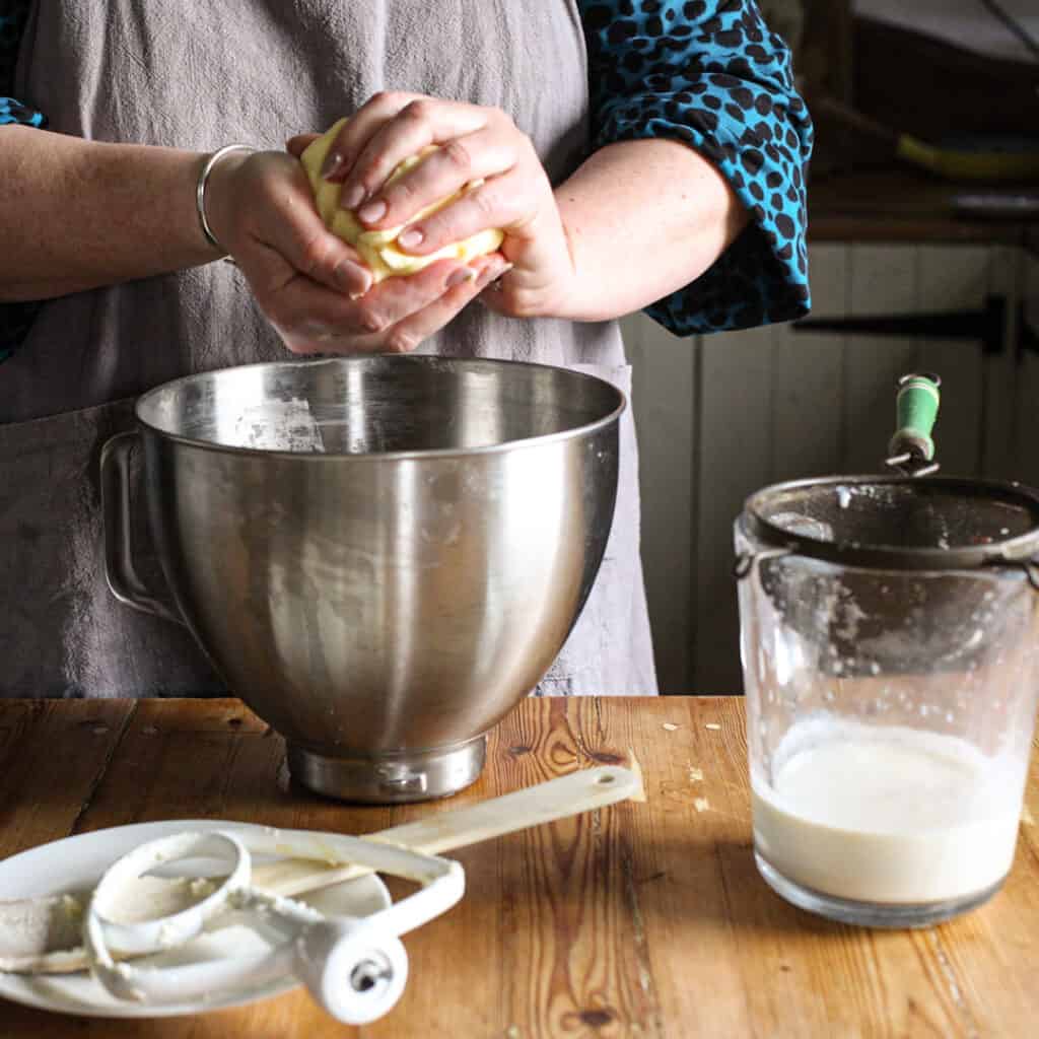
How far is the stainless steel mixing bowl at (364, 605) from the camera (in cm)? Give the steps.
Opposite edges: (100, 514), (614, 514)
Physical size ~ 25.2 cm
Apparent size = 614 - 100 = 514 px
Focal length ~ 1550 px
Distance from the camera = focal length * physical size / apparent size = 1550 * 25.2 / 514 = 76.0 cm
